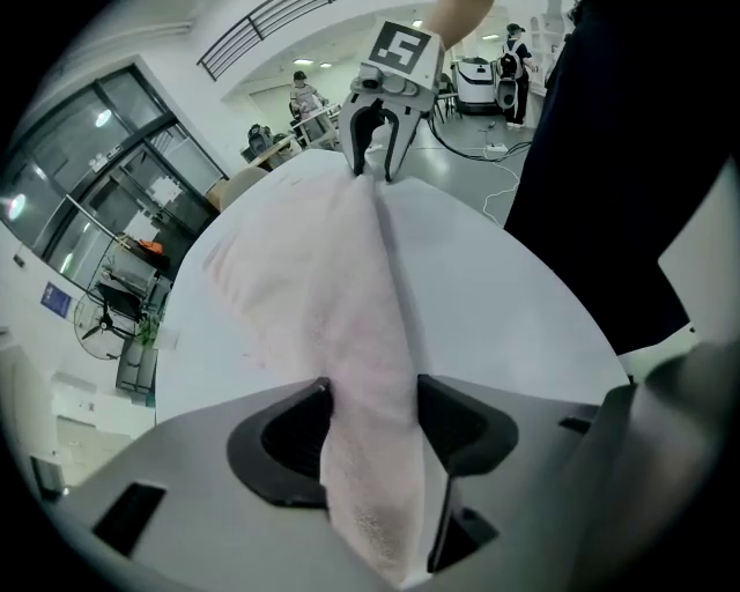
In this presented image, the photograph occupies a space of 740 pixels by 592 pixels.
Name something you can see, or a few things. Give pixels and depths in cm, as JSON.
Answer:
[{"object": "towel", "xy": [347, 301], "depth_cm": 12.1}]

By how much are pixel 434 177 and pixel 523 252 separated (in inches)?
69.16

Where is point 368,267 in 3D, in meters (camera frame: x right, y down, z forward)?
(-0.002, -0.020, 0.126)

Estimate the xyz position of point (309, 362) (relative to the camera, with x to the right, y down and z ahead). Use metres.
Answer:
(-0.052, 0.057, 0.138)

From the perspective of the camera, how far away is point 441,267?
0.142 meters

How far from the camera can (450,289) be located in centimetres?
13.2

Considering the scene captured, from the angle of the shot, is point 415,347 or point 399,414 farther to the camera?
point 415,347

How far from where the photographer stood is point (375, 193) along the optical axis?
0.218m

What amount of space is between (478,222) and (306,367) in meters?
0.210

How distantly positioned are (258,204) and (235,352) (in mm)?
364

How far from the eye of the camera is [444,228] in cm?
16.0

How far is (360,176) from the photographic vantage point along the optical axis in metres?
0.225

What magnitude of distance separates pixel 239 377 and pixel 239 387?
1.1 centimetres

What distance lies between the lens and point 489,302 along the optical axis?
11.8 cm

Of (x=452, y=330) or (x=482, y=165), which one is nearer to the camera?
(x=452, y=330)

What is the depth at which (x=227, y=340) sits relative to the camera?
185 mm

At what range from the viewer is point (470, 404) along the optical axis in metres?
0.053

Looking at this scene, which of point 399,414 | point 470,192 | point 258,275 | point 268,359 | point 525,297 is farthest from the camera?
point 470,192
